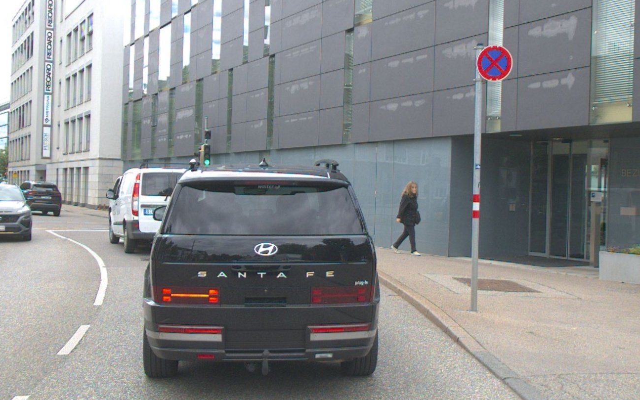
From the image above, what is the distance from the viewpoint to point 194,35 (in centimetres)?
3595

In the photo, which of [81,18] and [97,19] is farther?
[81,18]

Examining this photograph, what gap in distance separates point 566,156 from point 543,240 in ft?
7.02

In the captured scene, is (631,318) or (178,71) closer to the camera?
(631,318)

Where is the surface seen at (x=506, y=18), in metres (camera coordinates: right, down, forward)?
(4.05, -3.74, 17.33)

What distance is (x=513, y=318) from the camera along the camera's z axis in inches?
361

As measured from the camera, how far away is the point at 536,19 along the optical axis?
1655 cm

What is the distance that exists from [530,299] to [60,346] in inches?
245

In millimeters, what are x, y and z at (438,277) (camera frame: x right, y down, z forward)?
(1931, 1204, 13144)

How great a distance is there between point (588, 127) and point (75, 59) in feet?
175

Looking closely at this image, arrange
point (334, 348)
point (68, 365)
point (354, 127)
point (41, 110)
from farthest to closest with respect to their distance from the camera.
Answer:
point (41, 110) > point (354, 127) > point (68, 365) > point (334, 348)

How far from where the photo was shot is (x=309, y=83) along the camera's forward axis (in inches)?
1009

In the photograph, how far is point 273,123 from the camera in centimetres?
2863

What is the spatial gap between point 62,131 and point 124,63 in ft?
50.7

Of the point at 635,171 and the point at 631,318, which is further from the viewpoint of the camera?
the point at 635,171

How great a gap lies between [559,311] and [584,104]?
6.59 meters

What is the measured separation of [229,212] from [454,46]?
1277cm

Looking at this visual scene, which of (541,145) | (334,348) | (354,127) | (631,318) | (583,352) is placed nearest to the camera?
(334,348)

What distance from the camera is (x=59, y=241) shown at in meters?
22.1

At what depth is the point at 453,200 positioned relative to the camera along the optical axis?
1923 cm

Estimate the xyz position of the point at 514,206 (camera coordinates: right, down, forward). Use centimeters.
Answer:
(483, 15, 2000)

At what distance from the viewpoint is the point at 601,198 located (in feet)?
60.9

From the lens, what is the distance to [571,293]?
11.8m
